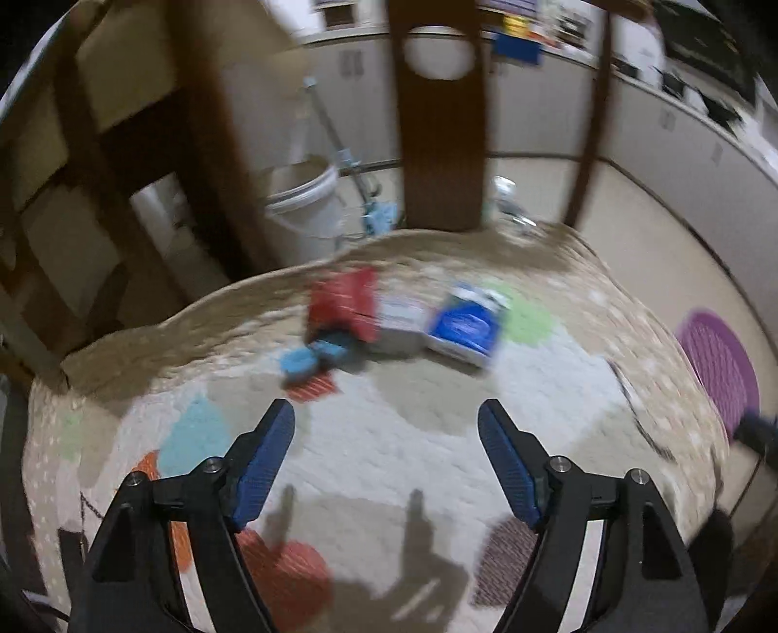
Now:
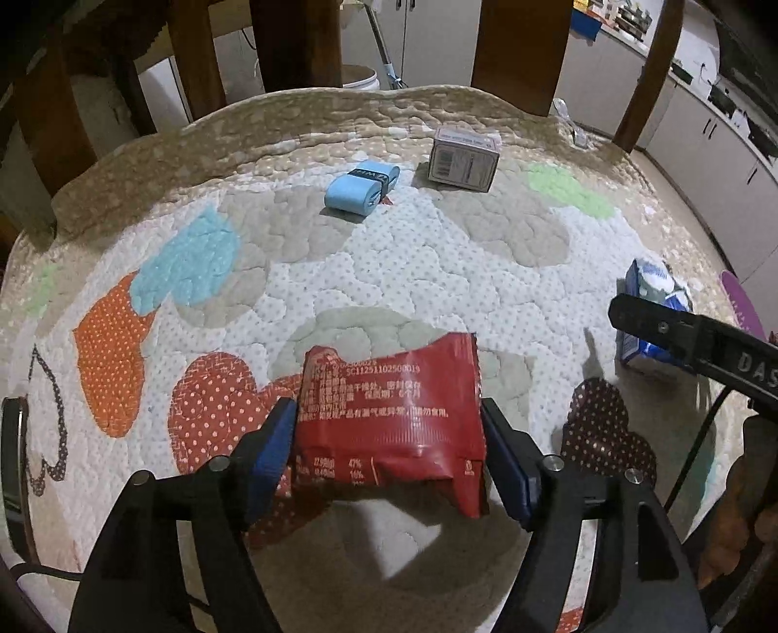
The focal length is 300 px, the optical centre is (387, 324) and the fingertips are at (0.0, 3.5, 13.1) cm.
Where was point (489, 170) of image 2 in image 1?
[417, 342]
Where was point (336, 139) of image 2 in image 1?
[289, 315]
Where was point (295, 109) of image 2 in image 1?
[245, 297]
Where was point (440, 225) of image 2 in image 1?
[377, 408]
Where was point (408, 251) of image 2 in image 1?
[352, 440]
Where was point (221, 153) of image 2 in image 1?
[196, 341]
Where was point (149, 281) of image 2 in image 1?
[171, 462]
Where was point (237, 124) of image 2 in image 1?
[202, 318]
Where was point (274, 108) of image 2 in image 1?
[229, 300]
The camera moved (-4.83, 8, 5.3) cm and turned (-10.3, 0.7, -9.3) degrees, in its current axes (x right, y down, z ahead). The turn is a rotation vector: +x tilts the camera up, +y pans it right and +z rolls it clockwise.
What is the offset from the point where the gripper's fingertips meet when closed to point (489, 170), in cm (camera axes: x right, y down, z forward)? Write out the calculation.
In image 1: (417, 342)
Lens distortion: too large to triangulate
Estimated depth ≈ 17.7 cm
Right of the camera ≈ 7.0 cm
Down from the camera ≈ -10.5 cm
From the fingertips = (right, down, depth) − fingertips = (7.0, -10.5, 17.7) − (0.0, 3.5, 13.1) = (7.0, -14.0, 4.6) cm
Between the fingers? no
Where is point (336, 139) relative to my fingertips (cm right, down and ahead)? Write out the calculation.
In image 1: (289, 315)
Lens distortion: too large to triangulate
Estimated depth ≈ 21.1 cm
Right of the camera ≈ -4.2 cm
Down from the camera ≈ -15.2 cm
From the fingertips = (right, down, depth) − fingertips = (-4.2, -15.2, 21.1) − (0.0, 3.5, 13.1) = (-4.2, -18.7, 8.0) cm
Between the fingers? no
